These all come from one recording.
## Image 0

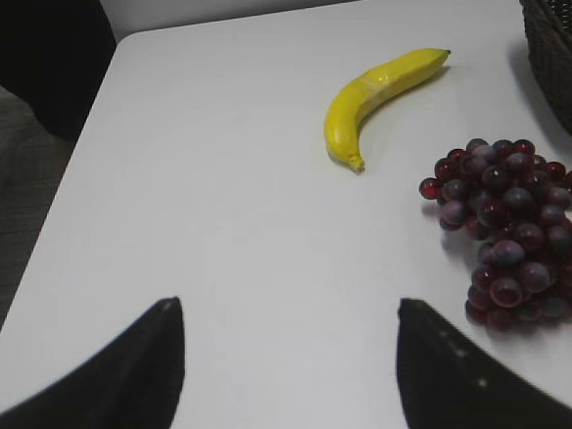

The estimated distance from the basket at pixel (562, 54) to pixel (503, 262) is 182 mm.
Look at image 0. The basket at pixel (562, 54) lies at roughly 368 mm from the camera.
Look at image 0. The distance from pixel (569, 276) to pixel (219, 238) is 259 mm.
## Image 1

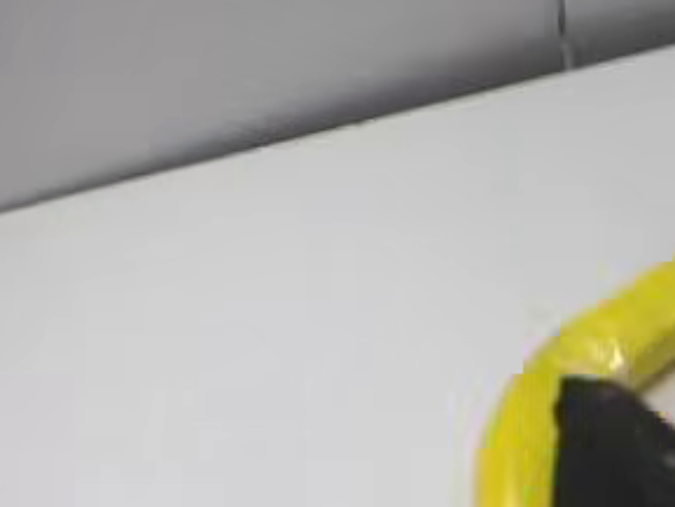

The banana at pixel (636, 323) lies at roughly 451 mm from the camera.
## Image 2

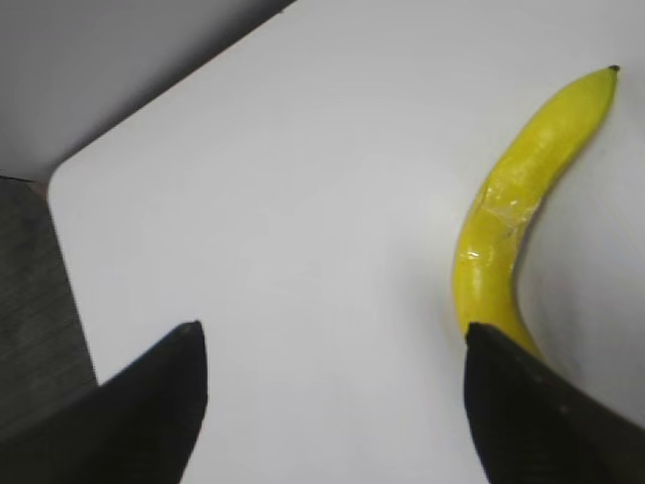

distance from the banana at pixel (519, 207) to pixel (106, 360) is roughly 303 mm
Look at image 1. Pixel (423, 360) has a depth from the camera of 498 mm.
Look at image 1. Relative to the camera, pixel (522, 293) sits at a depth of 514 mm.
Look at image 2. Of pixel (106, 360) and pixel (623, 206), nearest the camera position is pixel (623, 206).
